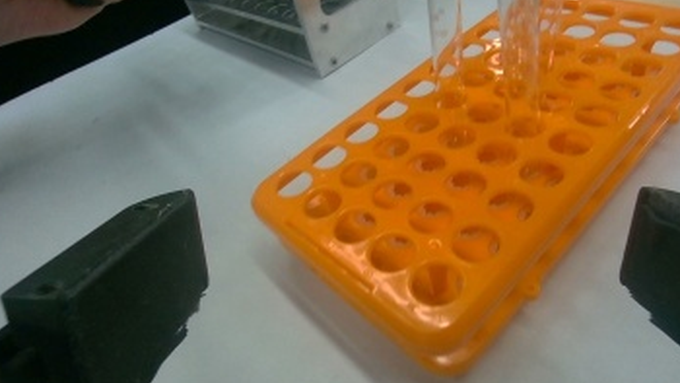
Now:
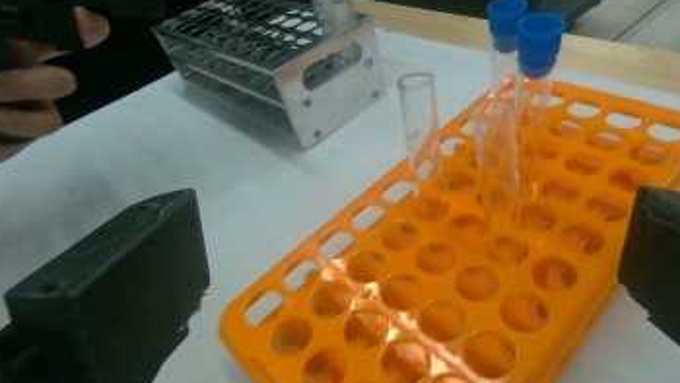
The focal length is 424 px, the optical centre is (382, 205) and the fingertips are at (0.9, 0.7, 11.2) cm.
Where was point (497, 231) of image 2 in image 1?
[515, 113]
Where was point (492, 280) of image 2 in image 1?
[511, 150]
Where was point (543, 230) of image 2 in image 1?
[558, 111]
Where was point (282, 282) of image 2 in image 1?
[312, 164]
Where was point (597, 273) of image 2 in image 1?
[609, 141]
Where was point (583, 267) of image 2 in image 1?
[596, 136]
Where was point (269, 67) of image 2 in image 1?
out of view
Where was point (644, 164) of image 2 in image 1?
[656, 56]
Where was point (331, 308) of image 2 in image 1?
[359, 180]
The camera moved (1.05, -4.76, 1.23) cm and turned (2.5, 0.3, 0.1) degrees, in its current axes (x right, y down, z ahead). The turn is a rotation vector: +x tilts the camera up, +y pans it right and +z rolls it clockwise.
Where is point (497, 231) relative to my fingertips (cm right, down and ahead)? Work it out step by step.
Match in image 1: (515, 113)
Lens distortion: small
Corrected for the turn = (515, 113) rotated by (-2.5, -0.3, -0.1) degrees = (511, 132)
Shift in y = 132 - 231 = -99 px
Pixels from centre = 132 - 205 = -73 px
Depth = (focal length · move down - pixels from centre · move ahead) / shift = (424 · (-4.76) - (-73) · 1.23) / (-99) = (-2018.24 - (-89.79)) / (-99) = -1928.45 / (-99) = 19.5 cm
Right of the camera = (x - centre x) · depth / focal length = (497 - 382) · 19.5 / 424 = 5.3 cm
Down from the camera = (y - centre y) · depth / focal length = (231 - 205) · 19.5 / 424 = 1.2 cm
From the fingertips = (right, down, depth) - fingertips = (5.3, 1.2, 19.5) - (0.9, 0.7, 11.2) = (4.4, 0.5, 8.3) cm
If I closed now, would that point be between the fingertips? no
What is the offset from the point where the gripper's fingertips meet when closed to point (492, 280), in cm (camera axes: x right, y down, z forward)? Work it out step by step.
Match in image 1: (511, 150)
Lens distortion: small
Corrected for the turn = (511, 150) rotated by (-2.5, -0.3, -0.1) degrees = (508, 169)
Shift in y = 169 - 280 = -111 px
Pixels from centre = 169 - 205 = -36 px
Depth = (focal length · move down - pixels from centre · move ahead) / shift = (424 · (-4.76) - (-36) · 1.23) / (-111) = (-2018.24 - (-44.28)) / (-111) = -1973.96 / (-111) = 17.8 cm
Right of the camera = (x - centre x) · depth / focal length = (492 - 382) · 17.8 / 424 = 4.6 cm
Down from the camera = (y - centre y) · depth / focal length = (280 - 205) · 17.8 / 424 = 3.1 cm
From the fingertips = (right, down, depth) - fingertips = (4.6, 3.1, 17.8) - (0.9, 0.7, 11.2) = (3.7, 2.4, 6.6) cm
If I closed now, would that point be between the fingertips? no
